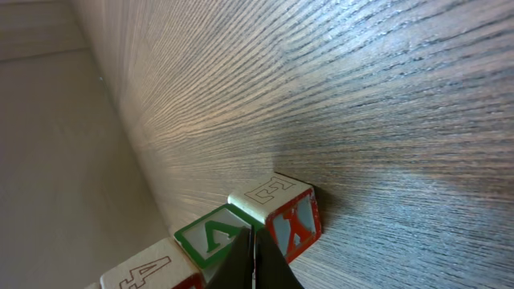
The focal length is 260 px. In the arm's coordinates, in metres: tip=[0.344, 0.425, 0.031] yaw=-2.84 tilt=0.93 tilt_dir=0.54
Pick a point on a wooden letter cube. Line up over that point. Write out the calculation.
Wooden letter cube: pixel (275, 199)
Where the gripper would land: (326, 191)
Error right in the picture ≈ -0.013 m
Error up in the picture ≈ -0.003 m
Picture right, in the arm's axes = (cos(yaw), sin(yaw)) = (cos(-2.84), sin(-2.84)) = (-0.955, -0.297)
Picture up, in the arm's axes = (-sin(yaw), cos(yaw)) = (0.297, -0.955)
Move = error right * picture right + error up * picture up = -0.013 * (-0.955, -0.297) + (-0.003) * (0.297, -0.955) = (0.012, 0.007) m
Goal = tip + move = (0.344, 0.425) + (0.012, 0.007) = (0.356, 0.432) m
Length of the move = sqrt(0.012^2 + 0.007^2) = 0.014 m
Lined up before moving (within 0.02 m)? 0.014 < 0.02, so yes
